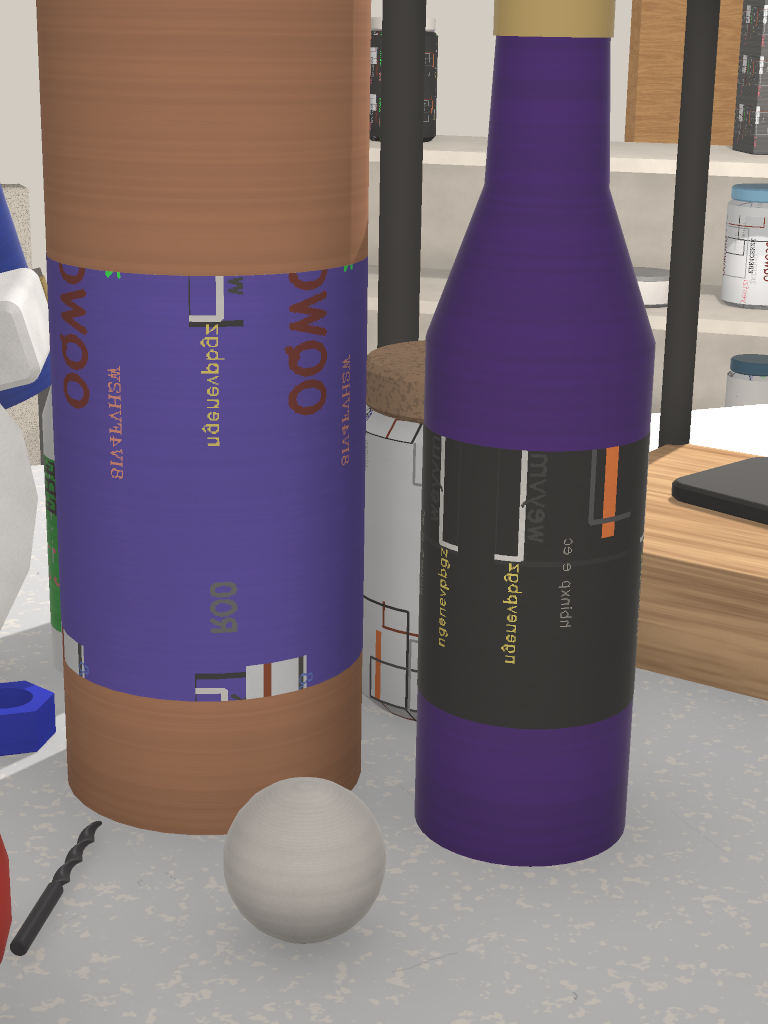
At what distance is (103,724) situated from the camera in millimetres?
462

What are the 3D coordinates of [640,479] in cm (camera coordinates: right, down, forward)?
(6.7, -0.8, 43.2)

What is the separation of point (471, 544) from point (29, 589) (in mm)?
281

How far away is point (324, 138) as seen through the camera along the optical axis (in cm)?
42.2

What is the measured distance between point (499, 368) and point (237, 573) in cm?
9.0

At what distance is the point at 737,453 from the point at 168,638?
436 millimetres

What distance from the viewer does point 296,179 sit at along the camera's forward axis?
0.42 m

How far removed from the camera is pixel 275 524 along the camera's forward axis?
0.44 meters

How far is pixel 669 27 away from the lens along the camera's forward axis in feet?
10.48

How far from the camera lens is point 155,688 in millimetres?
450

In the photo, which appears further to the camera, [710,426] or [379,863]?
[710,426]

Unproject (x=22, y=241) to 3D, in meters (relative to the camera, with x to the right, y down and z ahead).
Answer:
(-0.666, -0.498, 3.065)

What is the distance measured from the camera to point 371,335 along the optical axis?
2.17 m

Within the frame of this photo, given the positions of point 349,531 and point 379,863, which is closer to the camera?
point 379,863

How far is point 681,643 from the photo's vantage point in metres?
0.57

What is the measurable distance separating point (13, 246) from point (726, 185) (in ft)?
4.54

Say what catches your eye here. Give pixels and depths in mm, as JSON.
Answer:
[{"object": "bottle", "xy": [535, 471], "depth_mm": 416}]

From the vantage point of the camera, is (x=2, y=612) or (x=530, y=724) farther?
(x=2, y=612)
